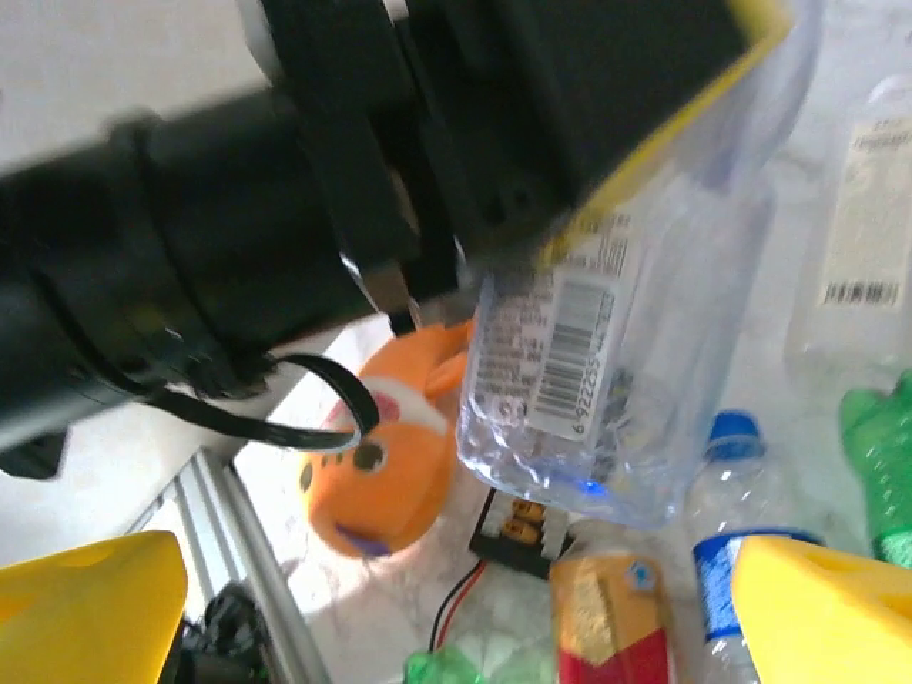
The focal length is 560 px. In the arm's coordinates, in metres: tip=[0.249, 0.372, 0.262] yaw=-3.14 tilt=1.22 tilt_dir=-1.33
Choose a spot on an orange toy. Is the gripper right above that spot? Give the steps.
Orange toy: pixel (378, 455)
Where the gripper would land: below the picture
Gap right in the picture: about -0.165 m
Gap up in the picture: about 0.148 m
Picture right, in the arm's axes = (cos(yaw), sin(yaw)) = (cos(-3.14), sin(-3.14)) = (-1.000, -0.002)
Picture up, in the arm's axes = (-sin(yaw), cos(yaw)) = (0.002, -1.000)
Move = gap right * picture right + gap up * picture up = -0.165 * (-1.000, -0.002) + 0.148 * (0.002, -1.000) = (0.165, -0.148) m
Goal = tip + move = (0.249, 0.372) + (0.165, -0.148) = (0.414, 0.224) m
Length of the move = sqrt(0.165^2 + (-0.148)^2) = 0.222 m
Lined up (within 0.02 m)? 0.222 >= 0.02, so no
